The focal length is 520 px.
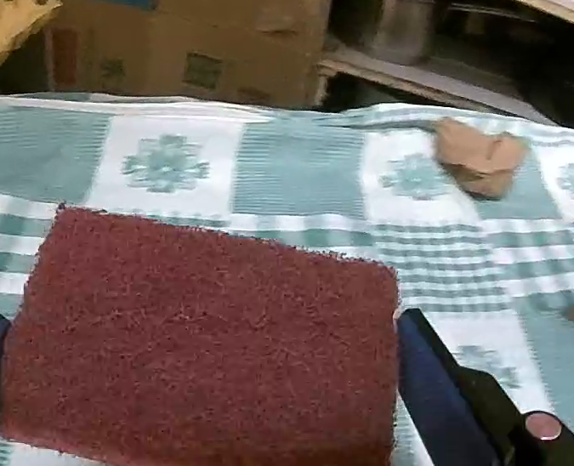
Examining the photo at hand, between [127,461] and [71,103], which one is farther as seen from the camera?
[71,103]

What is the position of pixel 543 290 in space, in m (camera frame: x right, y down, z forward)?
(0.155, 0.037, 0.287)

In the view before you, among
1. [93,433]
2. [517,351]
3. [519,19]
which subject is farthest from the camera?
[519,19]

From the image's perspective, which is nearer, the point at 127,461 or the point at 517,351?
the point at 127,461

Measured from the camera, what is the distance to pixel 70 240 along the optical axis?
0.111 meters

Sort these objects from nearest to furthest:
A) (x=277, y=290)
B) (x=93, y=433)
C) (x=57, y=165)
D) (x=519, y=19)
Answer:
(x=93, y=433) < (x=277, y=290) < (x=57, y=165) < (x=519, y=19)

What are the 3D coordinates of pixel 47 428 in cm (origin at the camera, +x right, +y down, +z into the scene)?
(-4.5, 3.9, 9.0)

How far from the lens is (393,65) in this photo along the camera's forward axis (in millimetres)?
808

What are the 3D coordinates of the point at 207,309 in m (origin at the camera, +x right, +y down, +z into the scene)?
(-0.016, 0.016, 0.108)

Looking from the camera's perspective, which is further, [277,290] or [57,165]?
[57,165]

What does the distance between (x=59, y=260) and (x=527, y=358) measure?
232 millimetres

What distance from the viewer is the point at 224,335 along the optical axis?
0.105 meters

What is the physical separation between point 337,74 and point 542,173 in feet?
1.545

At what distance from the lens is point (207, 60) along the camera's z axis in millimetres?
630

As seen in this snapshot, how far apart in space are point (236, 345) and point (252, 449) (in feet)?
0.071

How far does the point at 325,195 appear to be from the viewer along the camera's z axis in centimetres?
31.0

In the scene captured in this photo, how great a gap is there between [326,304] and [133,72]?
24.88 inches

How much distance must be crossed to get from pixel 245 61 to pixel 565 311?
47.8 centimetres

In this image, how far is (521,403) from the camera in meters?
0.227

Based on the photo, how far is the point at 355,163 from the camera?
33.4 centimetres

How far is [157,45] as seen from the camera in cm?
62.9

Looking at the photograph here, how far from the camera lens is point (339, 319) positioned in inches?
4.39
